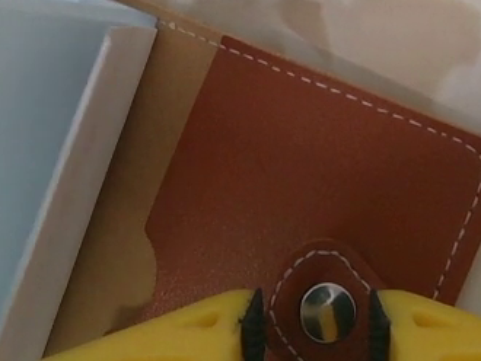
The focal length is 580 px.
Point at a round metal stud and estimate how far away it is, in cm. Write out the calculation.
Pixel: (318, 312)
Edge pixels: (327, 283), (327, 342)
Size in the image = 342 - 283 = 59 px
True size ≈ 1.1 cm
Depth = focal length * true size / size in the image = 580 * 1.1 / 59 = 10.8 cm
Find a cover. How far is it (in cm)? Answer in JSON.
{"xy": [331, 169], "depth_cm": 10.8}
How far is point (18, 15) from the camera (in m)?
0.12
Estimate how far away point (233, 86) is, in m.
0.12
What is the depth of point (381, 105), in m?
0.11
